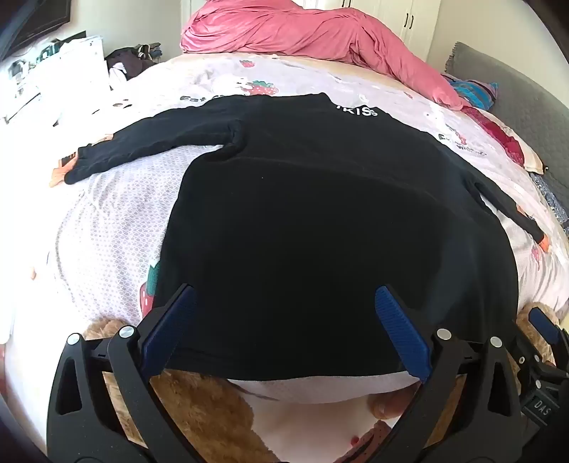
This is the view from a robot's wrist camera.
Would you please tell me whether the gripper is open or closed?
It is open
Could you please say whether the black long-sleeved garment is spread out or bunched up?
It is spread out flat with its sleeves extended to the sides.
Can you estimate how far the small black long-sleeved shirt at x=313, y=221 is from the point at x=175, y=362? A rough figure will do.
I'd say 0.16 m.
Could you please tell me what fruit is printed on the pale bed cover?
Strawberries
